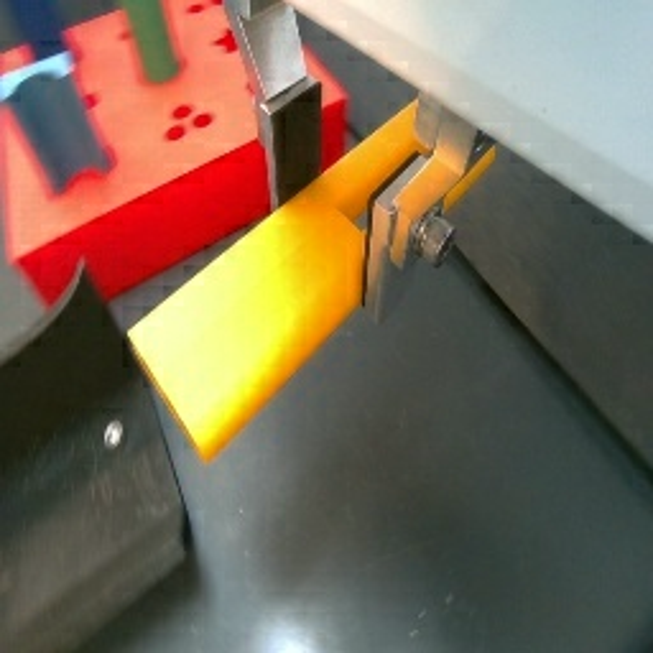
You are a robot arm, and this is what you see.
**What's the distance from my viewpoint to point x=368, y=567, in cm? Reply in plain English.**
Point x=368, y=567 appears at a camera distance of 18.8 cm.

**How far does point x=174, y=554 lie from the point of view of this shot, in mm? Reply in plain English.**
Point x=174, y=554 has a depth from the camera of 161 mm.

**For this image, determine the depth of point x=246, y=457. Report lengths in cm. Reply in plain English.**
The depth of point x=246, y=457 is 21.7 cm.

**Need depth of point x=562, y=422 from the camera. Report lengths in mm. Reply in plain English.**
The camera is separated from point x=562, y=422 by 215 mm.

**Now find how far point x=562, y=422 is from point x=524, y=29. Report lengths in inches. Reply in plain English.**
As the crow flies, point x=524, y=29 to point x=562, y=422 is 7.9 in.

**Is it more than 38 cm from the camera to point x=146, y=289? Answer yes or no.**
No

